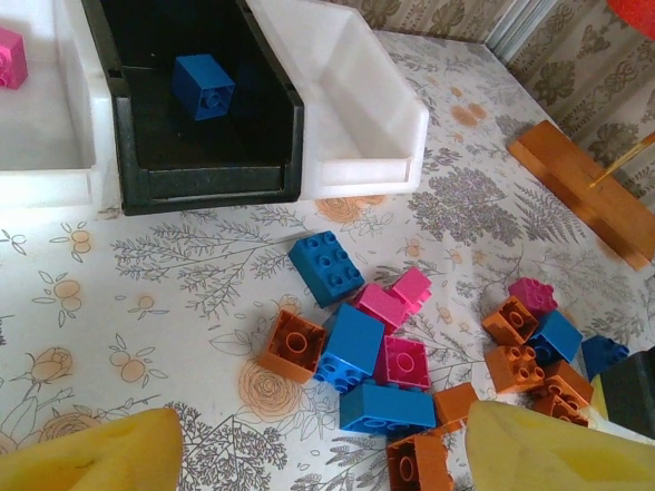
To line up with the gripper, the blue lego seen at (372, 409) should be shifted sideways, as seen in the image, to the left.
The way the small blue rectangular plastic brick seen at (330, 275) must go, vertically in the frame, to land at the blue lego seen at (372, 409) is down.
